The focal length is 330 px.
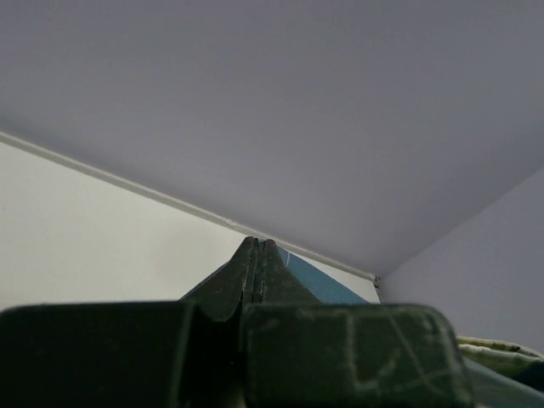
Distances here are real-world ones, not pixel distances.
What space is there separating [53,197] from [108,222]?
0.302ft

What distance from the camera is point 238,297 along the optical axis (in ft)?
0.274

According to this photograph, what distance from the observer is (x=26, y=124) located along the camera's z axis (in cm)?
57.6

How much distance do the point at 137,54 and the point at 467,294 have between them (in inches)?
35.59

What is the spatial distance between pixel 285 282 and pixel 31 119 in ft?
2.180

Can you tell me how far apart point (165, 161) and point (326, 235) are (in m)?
0.451

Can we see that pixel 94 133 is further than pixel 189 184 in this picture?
No

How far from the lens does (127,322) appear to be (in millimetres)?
33

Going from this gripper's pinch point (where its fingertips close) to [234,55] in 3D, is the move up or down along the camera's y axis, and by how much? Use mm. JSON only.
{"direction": "up", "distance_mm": 266}

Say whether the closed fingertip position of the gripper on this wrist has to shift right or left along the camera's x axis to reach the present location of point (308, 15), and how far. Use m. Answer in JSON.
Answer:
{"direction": "right", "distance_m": 0.059}

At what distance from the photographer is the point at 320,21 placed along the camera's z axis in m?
0.515

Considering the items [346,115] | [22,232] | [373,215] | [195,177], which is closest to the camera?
[22,232]

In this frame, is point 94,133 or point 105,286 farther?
point 94,133

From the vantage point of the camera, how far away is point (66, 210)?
1.773 ft

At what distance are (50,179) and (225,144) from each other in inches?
12.20

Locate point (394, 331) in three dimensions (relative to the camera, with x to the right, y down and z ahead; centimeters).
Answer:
(1.2, 1.2, 3.3)

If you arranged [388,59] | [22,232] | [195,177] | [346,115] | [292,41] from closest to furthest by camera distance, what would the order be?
[22,232], [292,41], [388,59], [346,115], [195,177]

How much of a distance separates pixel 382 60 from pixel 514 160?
1.493 feet

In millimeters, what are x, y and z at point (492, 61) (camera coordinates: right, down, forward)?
(395, -267, 596)

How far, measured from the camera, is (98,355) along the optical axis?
3.1 centimetres

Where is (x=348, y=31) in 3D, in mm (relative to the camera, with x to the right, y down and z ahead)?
(118, -284, 530)

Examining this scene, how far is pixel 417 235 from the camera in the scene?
93.3cm

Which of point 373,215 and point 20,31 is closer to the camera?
point 20,31

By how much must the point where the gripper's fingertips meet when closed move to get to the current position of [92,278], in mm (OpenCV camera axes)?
(-266, 88, 343)

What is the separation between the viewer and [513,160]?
0.776 meters

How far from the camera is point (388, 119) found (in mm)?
659

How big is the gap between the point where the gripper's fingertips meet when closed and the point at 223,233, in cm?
60.3
